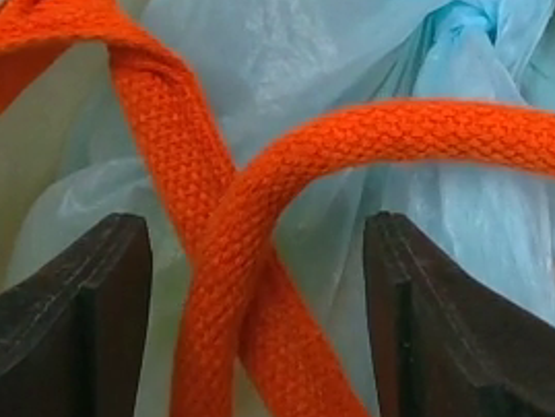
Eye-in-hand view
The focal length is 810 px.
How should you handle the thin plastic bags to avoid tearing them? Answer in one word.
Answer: Gently
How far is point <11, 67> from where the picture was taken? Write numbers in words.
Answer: Seven inches.
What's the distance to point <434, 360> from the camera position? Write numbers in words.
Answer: Four inches.
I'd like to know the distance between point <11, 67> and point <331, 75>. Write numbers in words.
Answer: Three inches.
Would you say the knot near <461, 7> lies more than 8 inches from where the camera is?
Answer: Nope.
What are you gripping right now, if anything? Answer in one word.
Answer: Nothing
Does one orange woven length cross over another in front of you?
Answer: Yes, one orange woven length crosses over another.
